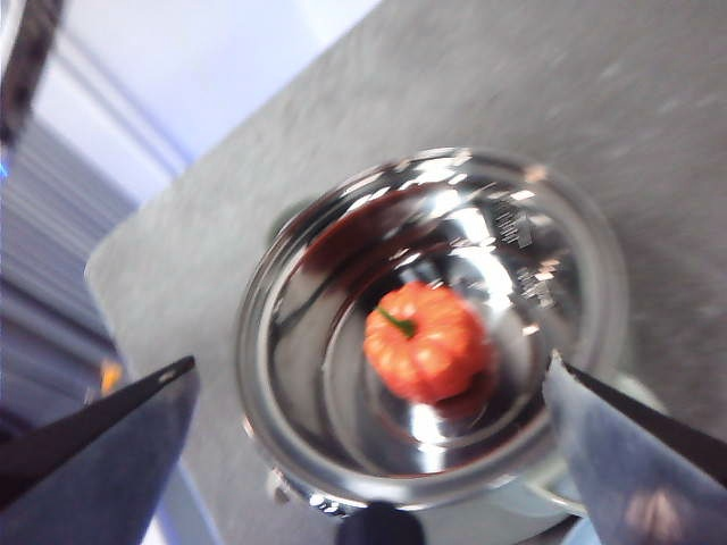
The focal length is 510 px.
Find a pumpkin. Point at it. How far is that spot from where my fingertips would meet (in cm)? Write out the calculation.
Where the fingertips would meet: pixel (372, 369), depth ≈ 13.4 cm
Pumpkin: pixel (426, 342), depth ≈ 31.3 cm
Forward = object depth - fingertip depth = 31.3 - 13.4 = 17.9 cm
Right of the fingertips ≈ 3.3 cm
Down from the fingertips ≈ 1.8 cm
Straight-line distance = √(forward² + right² + down²) = √(17.9² + 3.3² + 1.8²) = 18.3 cm
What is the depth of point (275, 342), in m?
0.343
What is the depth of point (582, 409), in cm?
10.7
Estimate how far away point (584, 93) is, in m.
0.517
